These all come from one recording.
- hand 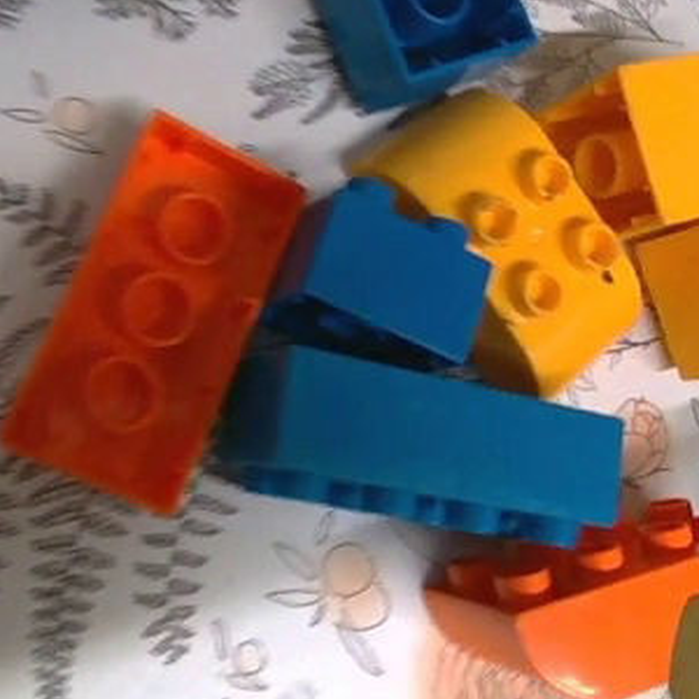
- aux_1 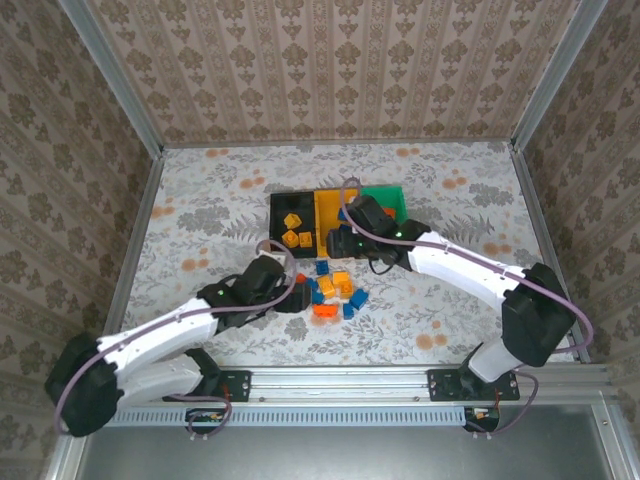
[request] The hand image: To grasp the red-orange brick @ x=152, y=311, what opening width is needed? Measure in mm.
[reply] 32 mm
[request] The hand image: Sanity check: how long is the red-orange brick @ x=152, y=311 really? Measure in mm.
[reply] 63 mm
